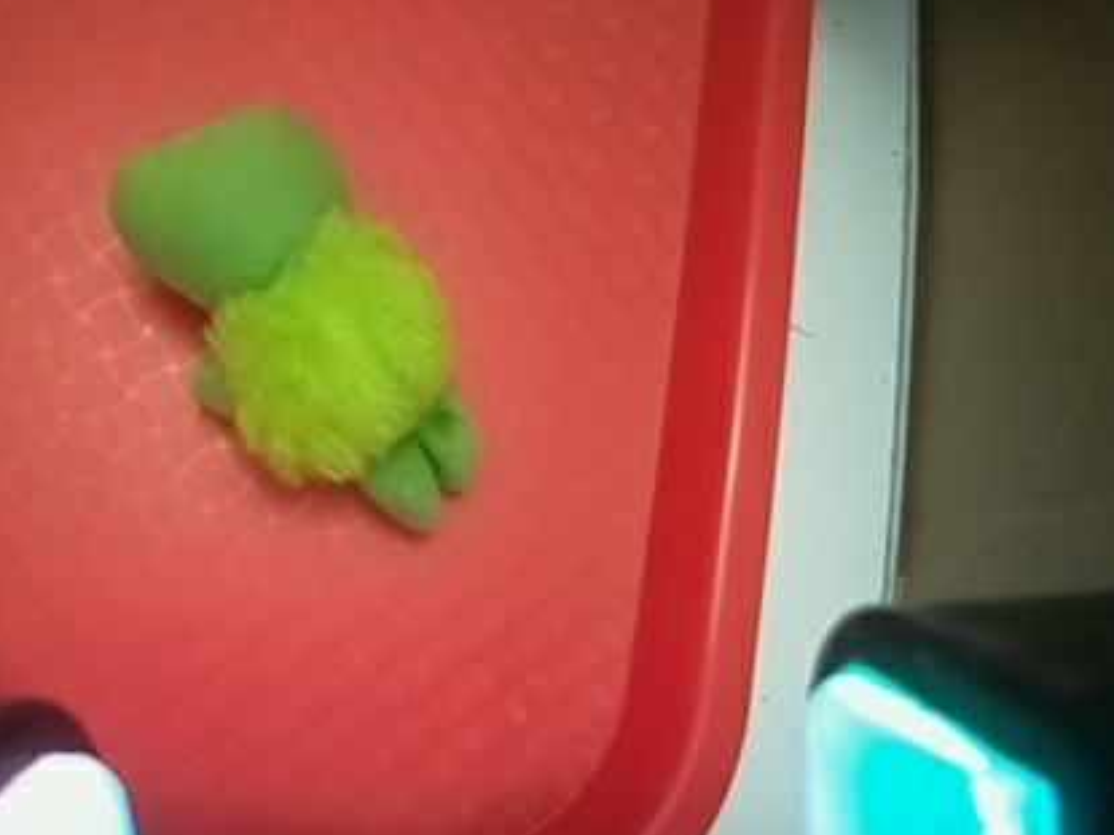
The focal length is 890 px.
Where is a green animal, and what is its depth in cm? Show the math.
Pixel: (328, 366)
Edge pixels: (214, 124), (404, 524)
Size in pixels = sqrt((404 - 214)^2 + (524 - 124)^2) = 443 px
True size ≈ 7.1 cm
Depth = focal length * true size / size in pixels = 890 * 7.1 / 443 = 14.3 cm
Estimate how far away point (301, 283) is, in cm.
13.2
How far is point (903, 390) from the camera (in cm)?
19.7
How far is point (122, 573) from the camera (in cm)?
15.0
